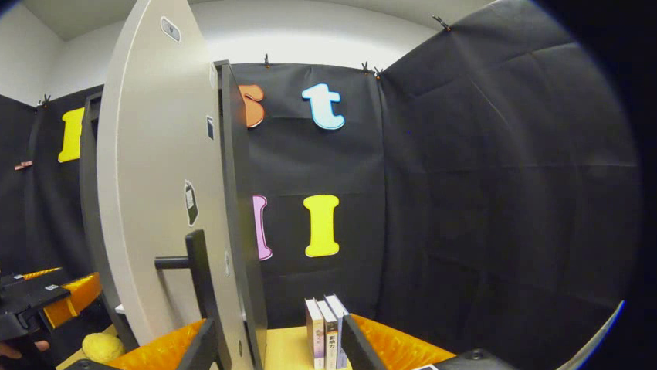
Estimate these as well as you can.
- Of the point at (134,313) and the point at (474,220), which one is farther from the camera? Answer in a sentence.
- Between the point at (474,220) and the point at (134,313), the object deeper in the scene is the point at (474,220).
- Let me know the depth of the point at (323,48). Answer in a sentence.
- The point at (323,48) appears at a camera distance of 46.4 inches.
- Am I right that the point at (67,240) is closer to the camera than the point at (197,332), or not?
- no
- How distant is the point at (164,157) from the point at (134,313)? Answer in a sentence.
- distance from the point at (134,313) to the point at (164,157) is roughly 5.3 inches
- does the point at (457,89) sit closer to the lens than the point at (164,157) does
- no
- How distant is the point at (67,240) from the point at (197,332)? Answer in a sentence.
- The real-world distance between the point at (197,332) and the point at (67,240) is approximately 41.3 inches.
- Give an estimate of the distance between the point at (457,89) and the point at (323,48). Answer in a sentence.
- From the point at (457,89) to the point at (323,48) it is 31.6 inches.
